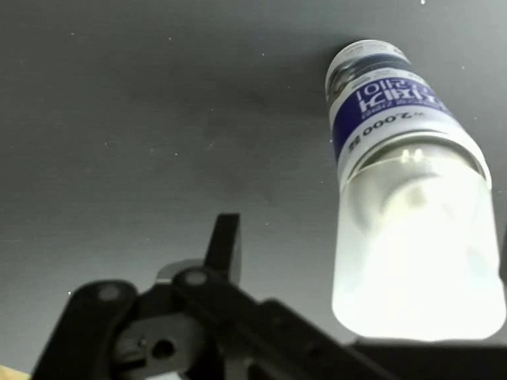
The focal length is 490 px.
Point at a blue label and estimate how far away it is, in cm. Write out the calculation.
Pixel: (390, 92)
Edge pixels: (332, 128), (431, 89)
Size in the image = √((431 - 332)² + (128 - 89)²) = 106 px
Physical size ≈ 5.1 cm
Depth = focal length × physical size / size in the image = 490 × 5.1 / 106 = 23.6 cm
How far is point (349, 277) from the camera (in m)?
0.183
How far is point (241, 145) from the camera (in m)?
0.379
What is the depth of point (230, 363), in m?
0.095
